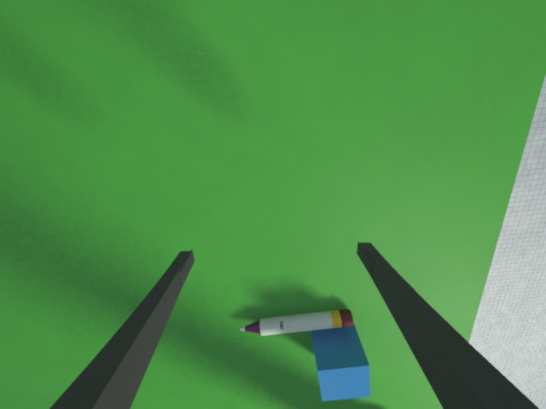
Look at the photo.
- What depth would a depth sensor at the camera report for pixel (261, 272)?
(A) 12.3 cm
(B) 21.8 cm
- B
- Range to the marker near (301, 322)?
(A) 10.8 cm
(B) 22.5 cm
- B
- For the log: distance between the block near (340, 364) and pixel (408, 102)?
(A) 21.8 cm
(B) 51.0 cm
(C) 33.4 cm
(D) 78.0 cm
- A
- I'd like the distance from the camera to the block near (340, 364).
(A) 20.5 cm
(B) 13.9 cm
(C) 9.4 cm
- A
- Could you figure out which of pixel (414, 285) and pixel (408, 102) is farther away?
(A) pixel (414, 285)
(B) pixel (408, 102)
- A
